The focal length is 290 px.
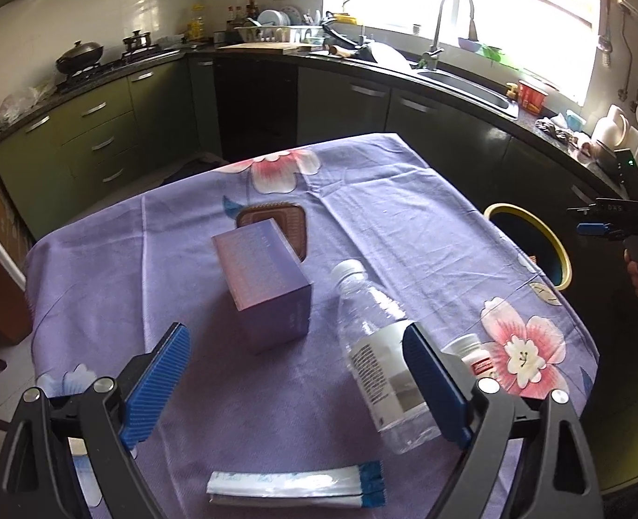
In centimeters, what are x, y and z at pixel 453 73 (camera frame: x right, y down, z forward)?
(64.4, -84.4, 101.5)

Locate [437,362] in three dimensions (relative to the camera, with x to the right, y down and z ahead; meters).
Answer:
(0.040, 0.034, 0.086)

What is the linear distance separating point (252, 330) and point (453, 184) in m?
0.865

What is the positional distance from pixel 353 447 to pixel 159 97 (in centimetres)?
179.9

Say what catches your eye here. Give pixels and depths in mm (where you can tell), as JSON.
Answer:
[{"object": "small white pill bottle", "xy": [470, 352], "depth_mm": 206}, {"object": "purple box", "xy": [262, 286], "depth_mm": 192}, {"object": "tabletop", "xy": [391, 187], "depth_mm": 422}, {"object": "brown ribbed tray", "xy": [282, 219]}, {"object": "flattened blue-and-white sachet", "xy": [299, 487], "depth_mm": 147}, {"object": "clear plastic bottle", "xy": [371, 331]}]

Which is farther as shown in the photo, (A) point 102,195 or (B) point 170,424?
(A) point 102,195

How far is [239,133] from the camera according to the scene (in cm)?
139.9

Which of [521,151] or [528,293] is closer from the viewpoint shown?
[528,293]

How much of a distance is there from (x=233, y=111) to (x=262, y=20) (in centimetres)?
64.7

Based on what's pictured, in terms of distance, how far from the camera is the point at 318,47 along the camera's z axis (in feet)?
3.351

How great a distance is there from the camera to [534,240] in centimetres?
51.5

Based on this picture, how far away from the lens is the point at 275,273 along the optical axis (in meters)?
0.200

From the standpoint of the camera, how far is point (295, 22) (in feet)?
4.061

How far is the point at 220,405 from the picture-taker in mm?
200

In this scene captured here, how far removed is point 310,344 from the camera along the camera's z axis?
0.811 feet

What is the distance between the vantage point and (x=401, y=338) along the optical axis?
0.646 ft

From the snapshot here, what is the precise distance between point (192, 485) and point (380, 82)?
102.5 cm
